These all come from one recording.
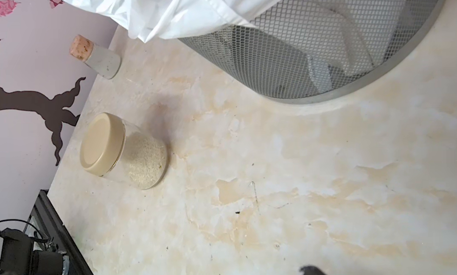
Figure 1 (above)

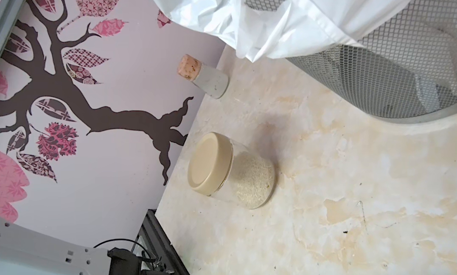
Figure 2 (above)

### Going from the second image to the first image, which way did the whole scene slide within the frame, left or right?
Left.

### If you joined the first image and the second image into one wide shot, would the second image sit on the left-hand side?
Yes.

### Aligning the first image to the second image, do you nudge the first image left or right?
Right.

